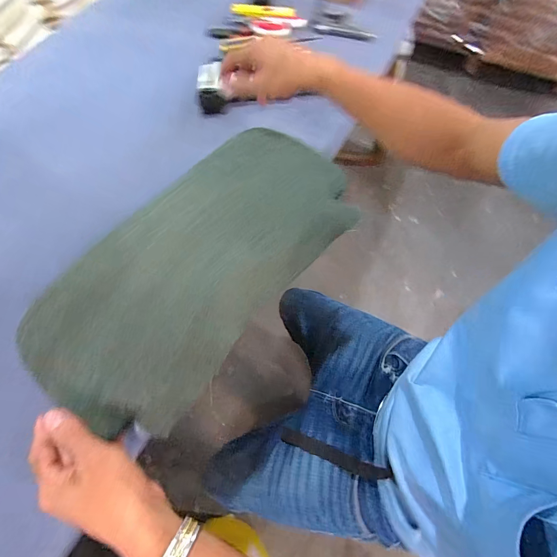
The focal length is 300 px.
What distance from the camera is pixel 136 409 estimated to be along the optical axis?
305 mm

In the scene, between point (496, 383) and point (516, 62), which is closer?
point (496, 383)

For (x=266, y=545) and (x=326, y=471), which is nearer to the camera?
(x=326, y=471)

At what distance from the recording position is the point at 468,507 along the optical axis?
0.29m

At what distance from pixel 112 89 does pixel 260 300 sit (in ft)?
1.93

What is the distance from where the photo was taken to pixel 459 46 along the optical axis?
1.50m

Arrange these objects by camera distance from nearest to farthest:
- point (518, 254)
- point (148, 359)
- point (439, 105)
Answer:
1. point (148, 359)
2. point (439, 105)
3. point (518, 254)

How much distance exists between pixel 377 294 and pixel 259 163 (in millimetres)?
924

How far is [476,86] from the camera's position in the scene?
168.0cm

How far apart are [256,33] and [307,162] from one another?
0.40 m

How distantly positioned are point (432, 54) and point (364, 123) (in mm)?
1608

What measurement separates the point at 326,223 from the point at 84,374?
0.33 metres

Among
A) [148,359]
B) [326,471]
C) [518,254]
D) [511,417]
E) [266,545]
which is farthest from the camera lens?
[518,254]

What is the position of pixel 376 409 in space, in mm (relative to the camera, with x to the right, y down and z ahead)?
(169, 225, 514)

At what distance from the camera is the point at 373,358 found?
1.844 feet

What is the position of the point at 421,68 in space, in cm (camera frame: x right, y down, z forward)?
(78.1, -114.8, 163.2)

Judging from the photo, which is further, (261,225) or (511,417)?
(261,225)

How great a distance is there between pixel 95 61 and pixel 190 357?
67.1 cm

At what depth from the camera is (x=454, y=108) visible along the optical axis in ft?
1.26

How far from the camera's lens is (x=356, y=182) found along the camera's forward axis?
1.34m

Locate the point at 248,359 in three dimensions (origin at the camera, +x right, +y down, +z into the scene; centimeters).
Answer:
(-10.7, 29.1, 107.6)

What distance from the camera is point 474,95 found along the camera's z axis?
5.691ft

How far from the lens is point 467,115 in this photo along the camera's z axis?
37.8 cm
